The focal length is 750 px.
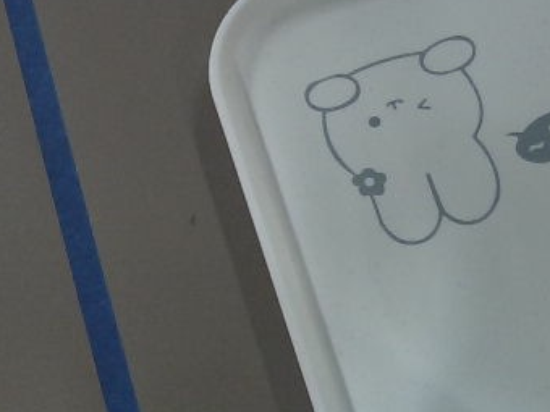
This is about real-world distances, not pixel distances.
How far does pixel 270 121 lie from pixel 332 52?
3.2 centimetres

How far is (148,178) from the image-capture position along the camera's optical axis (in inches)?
9.97

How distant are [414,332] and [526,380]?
3.7 cm

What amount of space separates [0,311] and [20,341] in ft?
0.040

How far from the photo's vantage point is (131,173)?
0.833 ft

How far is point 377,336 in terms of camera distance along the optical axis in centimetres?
23.8

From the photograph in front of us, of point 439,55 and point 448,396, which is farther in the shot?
point 439,55

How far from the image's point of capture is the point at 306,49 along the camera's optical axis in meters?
0.257

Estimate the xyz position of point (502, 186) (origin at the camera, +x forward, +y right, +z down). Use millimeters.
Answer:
(245, 74, -6)

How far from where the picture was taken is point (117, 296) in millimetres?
247

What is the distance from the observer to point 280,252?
24.3cm

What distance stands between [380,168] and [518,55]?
0.201 feet

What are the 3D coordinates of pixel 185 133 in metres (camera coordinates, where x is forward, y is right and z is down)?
(0.255, -0.031, -0.025)

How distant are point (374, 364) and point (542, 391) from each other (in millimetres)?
52

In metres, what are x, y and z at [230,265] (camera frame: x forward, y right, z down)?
(0.247, -0.015, 0.020)

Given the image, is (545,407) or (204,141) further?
(204,141)

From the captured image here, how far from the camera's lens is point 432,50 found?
0.255 metres

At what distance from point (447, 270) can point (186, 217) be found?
0.087 metres

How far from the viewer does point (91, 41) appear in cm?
26.4

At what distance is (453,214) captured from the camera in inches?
9.61
